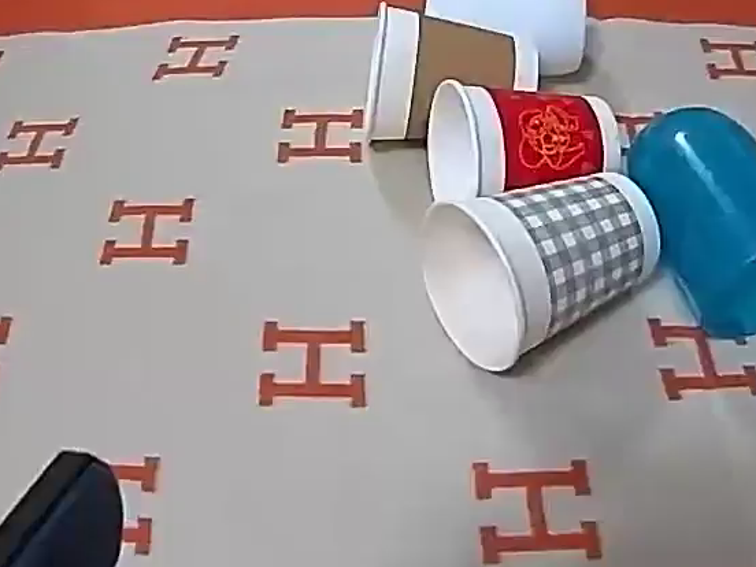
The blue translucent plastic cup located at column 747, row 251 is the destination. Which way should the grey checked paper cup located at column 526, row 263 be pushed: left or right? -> right
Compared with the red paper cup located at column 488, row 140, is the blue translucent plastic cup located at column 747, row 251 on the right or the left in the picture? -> right
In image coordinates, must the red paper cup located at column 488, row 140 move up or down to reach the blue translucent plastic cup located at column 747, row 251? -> down
